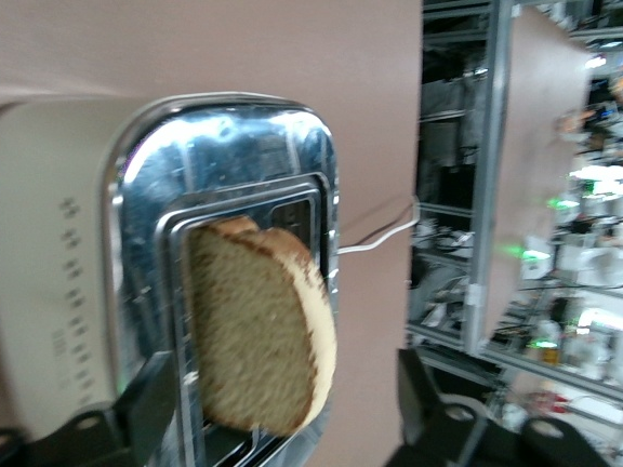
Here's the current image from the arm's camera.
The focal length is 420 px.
If the gripper were to line up with the toaster, would it shift left or right?
It's left for the toaster.
State the distance between the gripper fingertips and the bread. A rough figure will do.
Estimated at 3 centimeters.
In this camera frame, is the toaster above or below where the gripper is pointing, i.e. should it move up or down?
Up, as the camera sees it.
